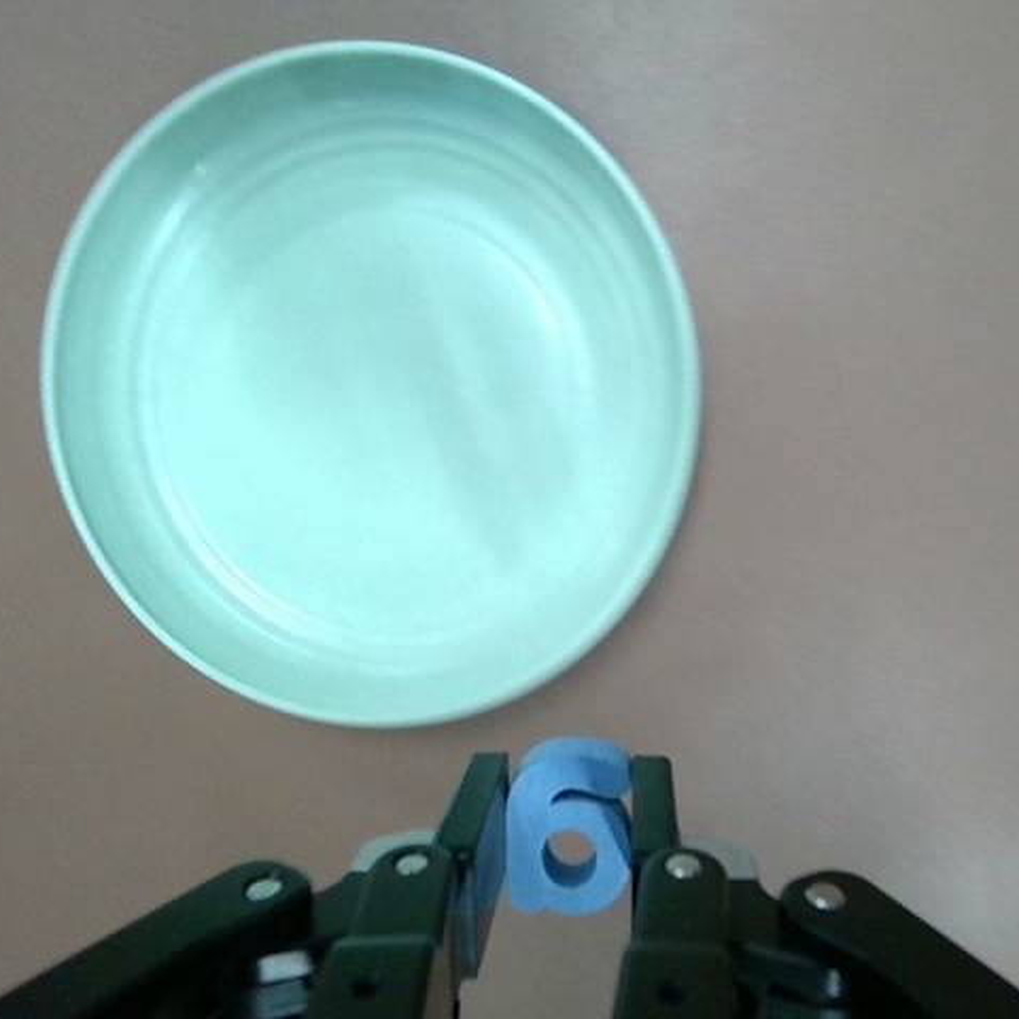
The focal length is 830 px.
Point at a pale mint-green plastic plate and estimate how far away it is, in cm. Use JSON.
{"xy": [370, 355], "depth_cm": 26.3}
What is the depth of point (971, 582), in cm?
25.8
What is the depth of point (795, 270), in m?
0.252
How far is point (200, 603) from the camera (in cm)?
26.3
